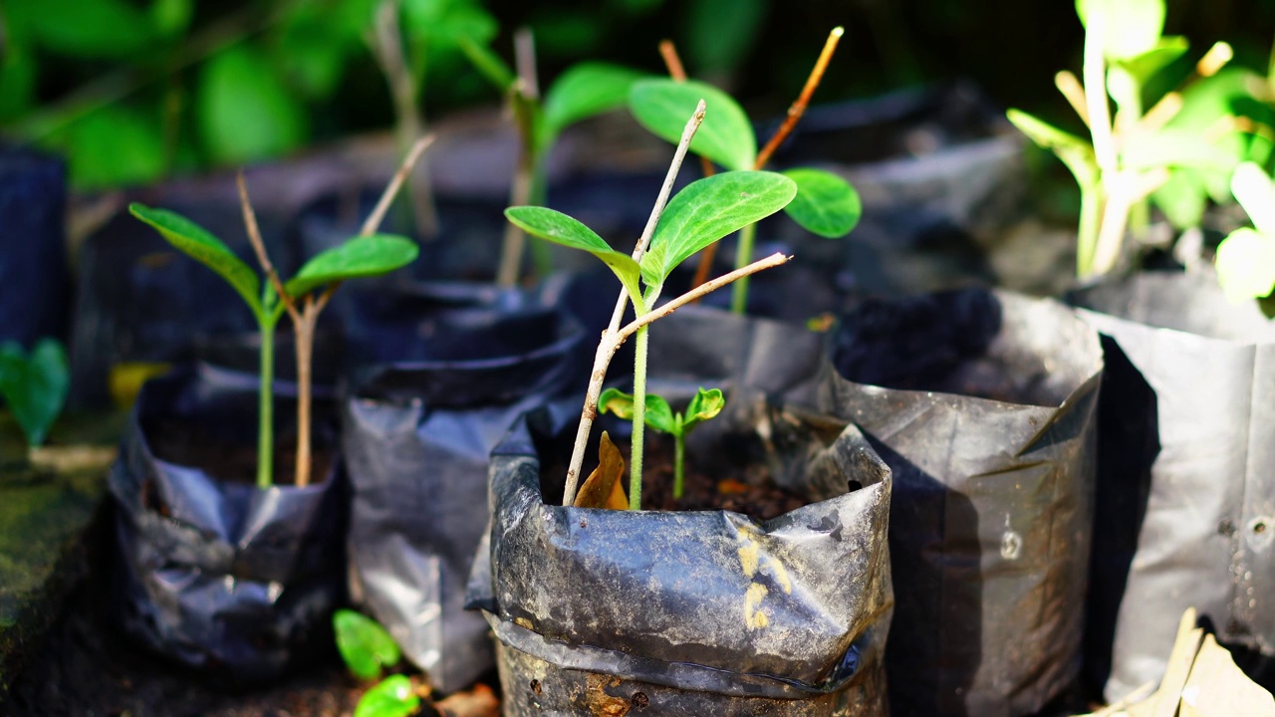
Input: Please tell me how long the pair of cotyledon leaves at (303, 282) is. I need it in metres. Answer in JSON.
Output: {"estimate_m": 0.081}
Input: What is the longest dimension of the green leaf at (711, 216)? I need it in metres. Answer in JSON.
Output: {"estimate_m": 0.040}
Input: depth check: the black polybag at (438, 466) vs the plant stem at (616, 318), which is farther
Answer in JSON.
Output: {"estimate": "black polybag"}
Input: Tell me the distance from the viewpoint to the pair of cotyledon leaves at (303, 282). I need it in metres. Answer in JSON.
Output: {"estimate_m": 0.384}
